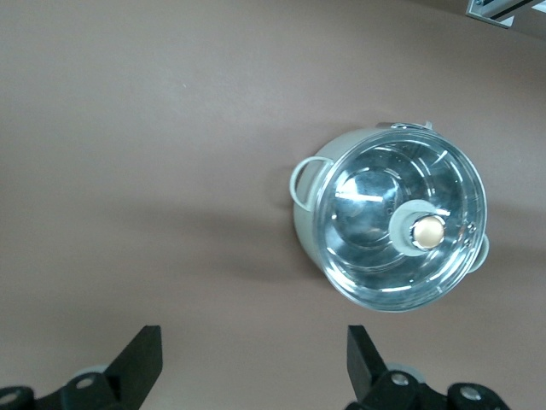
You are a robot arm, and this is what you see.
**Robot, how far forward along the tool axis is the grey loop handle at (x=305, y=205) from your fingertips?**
about 27.4 cm

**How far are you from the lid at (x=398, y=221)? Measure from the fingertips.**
about 28.3 cm

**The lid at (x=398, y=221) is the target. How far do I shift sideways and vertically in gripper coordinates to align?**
right: 15.7 cm and up: 2.6 cm

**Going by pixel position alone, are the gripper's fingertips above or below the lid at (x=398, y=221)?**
below

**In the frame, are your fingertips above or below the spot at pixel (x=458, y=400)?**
above

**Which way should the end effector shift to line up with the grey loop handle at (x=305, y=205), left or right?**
right

